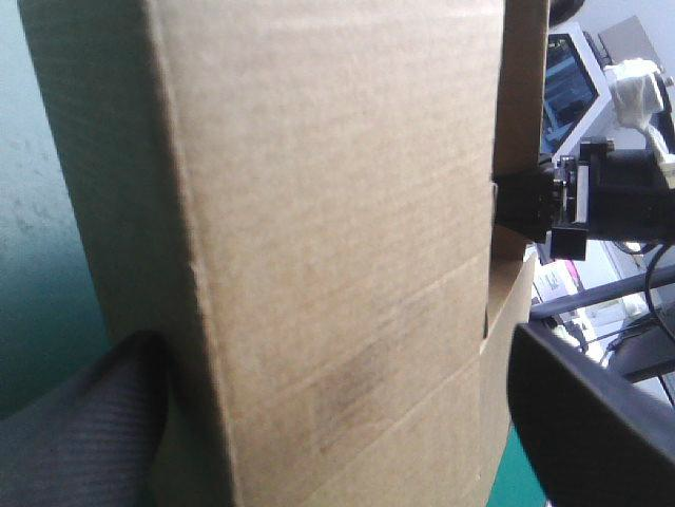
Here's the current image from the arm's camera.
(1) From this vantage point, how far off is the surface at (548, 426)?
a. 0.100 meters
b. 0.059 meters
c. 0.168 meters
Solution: a
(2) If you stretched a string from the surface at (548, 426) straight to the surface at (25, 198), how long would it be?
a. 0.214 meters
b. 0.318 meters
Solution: b
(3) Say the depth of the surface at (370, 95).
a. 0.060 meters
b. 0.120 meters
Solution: b
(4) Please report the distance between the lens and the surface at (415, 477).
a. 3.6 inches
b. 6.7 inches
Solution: b
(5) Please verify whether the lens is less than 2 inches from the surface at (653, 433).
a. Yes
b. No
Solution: b
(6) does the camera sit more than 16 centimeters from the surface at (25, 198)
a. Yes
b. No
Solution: a
